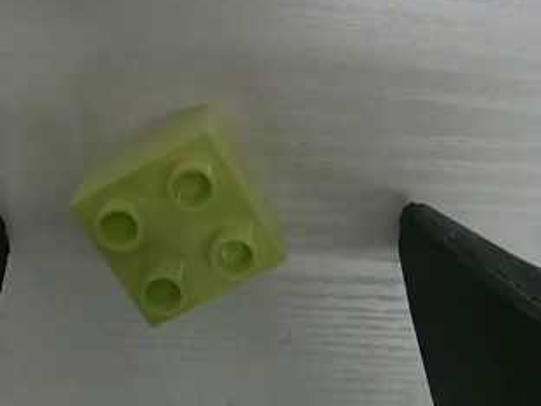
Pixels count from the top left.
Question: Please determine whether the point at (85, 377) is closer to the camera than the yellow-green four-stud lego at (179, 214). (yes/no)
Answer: no

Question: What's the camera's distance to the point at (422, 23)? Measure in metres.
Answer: Approximately 0.142 meters.

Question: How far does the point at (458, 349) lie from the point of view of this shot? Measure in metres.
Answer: I'd estimate 0.116 meters.

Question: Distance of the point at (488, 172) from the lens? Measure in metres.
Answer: Its depth is about 0.155 meters.

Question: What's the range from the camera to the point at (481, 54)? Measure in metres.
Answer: About 0.145 meters.

